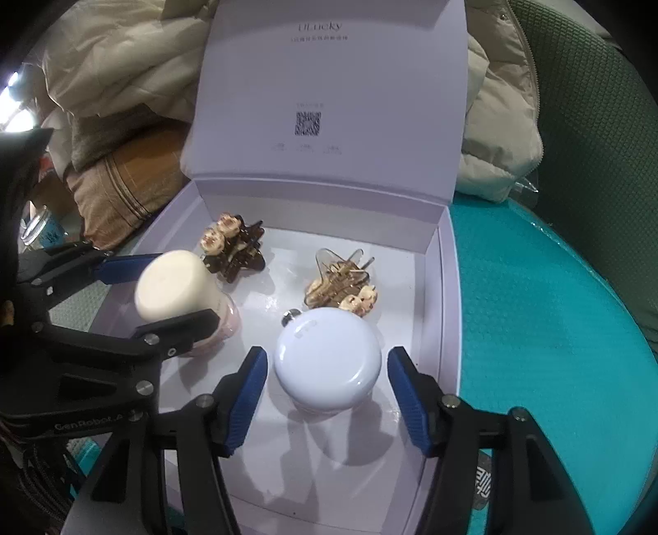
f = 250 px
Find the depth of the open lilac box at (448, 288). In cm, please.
Approximately 13.4 cm
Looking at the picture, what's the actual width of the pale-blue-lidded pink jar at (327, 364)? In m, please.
Approximately 0.047 m
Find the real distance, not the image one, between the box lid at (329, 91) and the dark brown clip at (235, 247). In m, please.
Approximately 0.135 m
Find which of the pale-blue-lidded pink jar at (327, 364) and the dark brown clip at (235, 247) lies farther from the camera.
The dark brown clip
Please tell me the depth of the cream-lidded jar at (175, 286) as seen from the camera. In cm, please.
Approximately 12.2 cm
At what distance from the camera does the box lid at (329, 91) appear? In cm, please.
Approximately 14.0 cm
